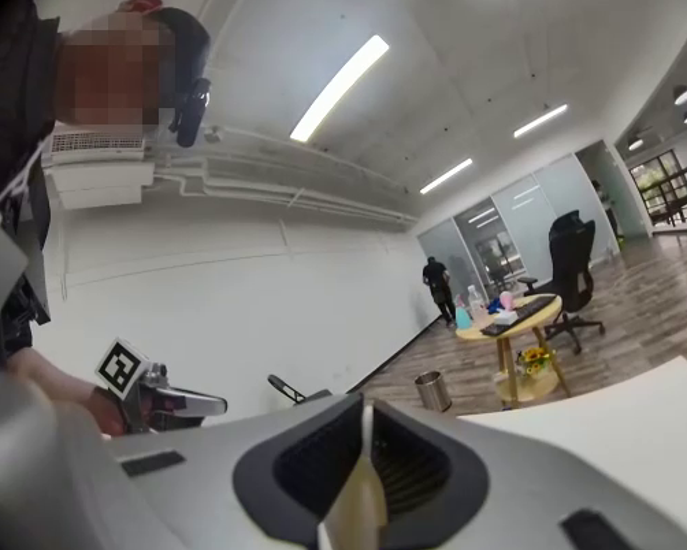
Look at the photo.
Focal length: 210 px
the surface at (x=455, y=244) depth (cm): 470
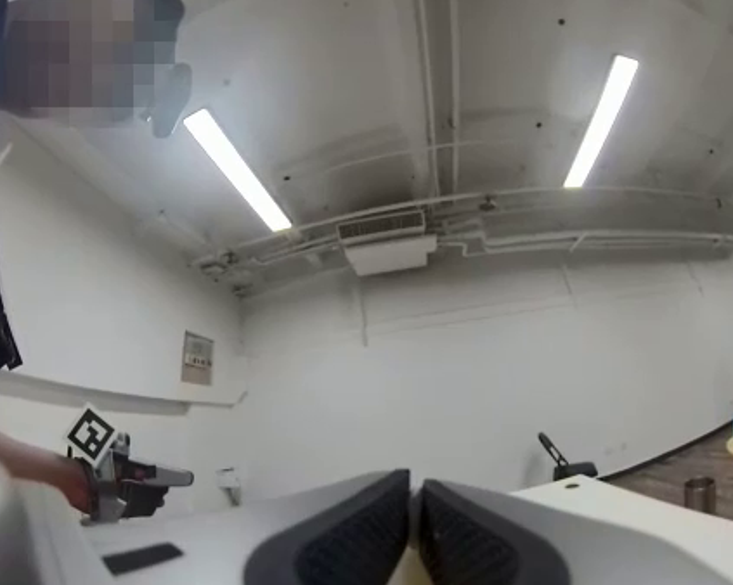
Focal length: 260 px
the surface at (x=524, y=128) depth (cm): 226
